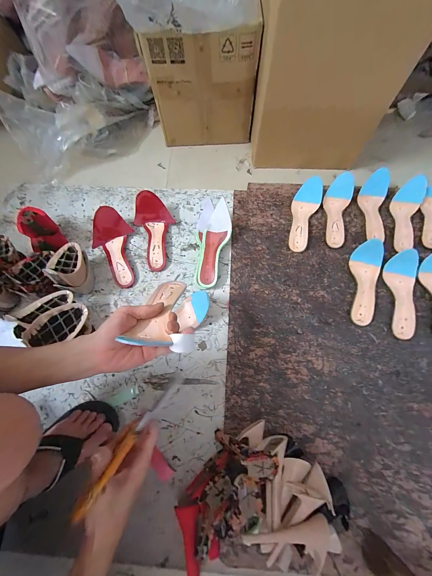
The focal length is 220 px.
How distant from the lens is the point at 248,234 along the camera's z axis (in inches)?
25.70

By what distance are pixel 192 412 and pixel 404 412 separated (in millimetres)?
469

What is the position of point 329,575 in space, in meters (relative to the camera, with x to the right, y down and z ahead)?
(0.208, 0.525, 0.408)

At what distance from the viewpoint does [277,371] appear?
52.8 centimetres

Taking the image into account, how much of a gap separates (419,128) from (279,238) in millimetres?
698

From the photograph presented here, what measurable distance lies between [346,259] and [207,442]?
1.901ft

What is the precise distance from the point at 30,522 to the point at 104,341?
48.0 cm

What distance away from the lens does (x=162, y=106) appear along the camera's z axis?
0.672 metres

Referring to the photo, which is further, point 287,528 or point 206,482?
point 206,482

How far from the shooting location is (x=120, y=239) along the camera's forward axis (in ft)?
2.148

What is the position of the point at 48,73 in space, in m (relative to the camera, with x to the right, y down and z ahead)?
(-0.491, -0.630, 0.654)

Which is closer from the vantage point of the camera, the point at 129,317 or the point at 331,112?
the point at 129,317

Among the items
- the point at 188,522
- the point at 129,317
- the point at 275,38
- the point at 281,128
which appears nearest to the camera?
the point at 129,317

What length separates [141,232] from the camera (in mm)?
670

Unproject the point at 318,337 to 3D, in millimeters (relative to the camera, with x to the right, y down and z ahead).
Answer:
(254, 122, 552)

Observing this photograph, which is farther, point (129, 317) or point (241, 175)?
point (241, 175)

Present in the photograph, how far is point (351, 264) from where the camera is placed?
1.963ft

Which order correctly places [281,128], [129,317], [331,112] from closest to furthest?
[129,317], [331,112], [281,128]

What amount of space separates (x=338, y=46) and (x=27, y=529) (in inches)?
48.20

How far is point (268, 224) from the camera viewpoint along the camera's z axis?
0.664m

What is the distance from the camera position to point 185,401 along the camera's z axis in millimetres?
514

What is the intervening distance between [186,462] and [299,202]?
73.1 cm

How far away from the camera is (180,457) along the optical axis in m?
0.481
